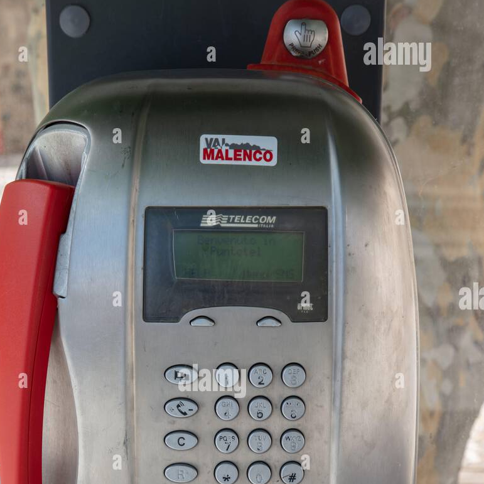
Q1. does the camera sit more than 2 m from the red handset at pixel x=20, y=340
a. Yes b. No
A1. b

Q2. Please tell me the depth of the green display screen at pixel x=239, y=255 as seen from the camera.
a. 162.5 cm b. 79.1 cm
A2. b

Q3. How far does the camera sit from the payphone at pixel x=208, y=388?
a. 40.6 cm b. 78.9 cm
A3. b

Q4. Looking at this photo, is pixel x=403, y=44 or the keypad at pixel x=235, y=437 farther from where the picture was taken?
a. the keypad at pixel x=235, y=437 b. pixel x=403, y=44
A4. b

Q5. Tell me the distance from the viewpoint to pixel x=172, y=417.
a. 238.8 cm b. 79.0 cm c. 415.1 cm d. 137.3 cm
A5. b

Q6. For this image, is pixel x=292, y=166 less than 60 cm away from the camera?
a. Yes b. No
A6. b

